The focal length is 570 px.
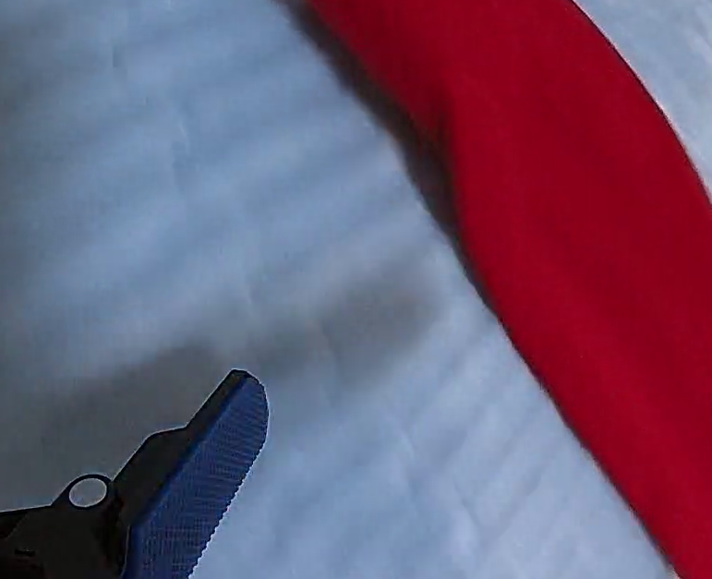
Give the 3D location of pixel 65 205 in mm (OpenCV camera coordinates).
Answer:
(-76, -18, 131)

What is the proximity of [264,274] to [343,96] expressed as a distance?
6.6 centimetres

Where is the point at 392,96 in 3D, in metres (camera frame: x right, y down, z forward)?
(0.011, -0.066, 0.188)

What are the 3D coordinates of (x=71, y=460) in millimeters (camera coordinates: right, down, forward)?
(-72, 43, 124)

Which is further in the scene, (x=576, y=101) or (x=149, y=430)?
(x=576, y=101)

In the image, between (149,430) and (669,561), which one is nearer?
(149,430)

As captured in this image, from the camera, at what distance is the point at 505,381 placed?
192mm

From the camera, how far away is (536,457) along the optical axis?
193mm

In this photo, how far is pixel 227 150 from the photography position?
0.511 feet

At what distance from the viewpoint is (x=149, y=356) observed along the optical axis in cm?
13.8

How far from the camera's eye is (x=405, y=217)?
0.606 ft

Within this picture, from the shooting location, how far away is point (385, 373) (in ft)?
0.559

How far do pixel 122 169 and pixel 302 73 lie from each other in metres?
0.067

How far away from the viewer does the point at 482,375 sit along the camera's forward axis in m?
0.188

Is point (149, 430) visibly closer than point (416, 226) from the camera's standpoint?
Yes

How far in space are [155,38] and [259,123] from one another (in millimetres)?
41

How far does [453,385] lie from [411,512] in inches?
1.72

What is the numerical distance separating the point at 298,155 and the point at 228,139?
0.022 m

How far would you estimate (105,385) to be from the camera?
131mm

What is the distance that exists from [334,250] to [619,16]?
0.786ft

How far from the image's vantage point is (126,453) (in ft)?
0.428
